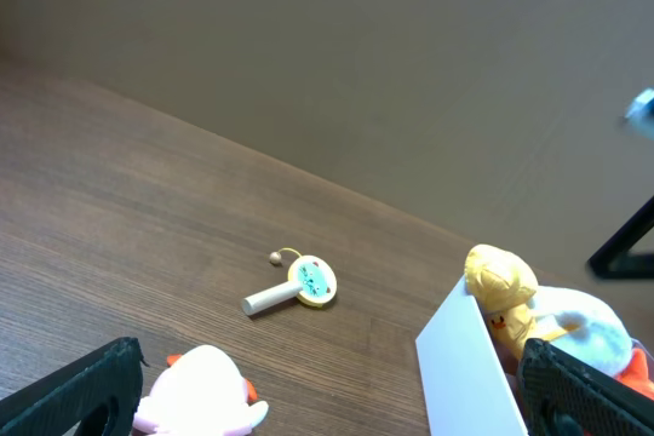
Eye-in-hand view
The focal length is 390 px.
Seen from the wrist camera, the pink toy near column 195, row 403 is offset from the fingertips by 7.2 centimetres left.
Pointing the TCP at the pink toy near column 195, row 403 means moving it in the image down.
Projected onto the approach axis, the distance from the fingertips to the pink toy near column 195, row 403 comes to 7.2 centimetres.
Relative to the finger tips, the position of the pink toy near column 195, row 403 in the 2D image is lower.
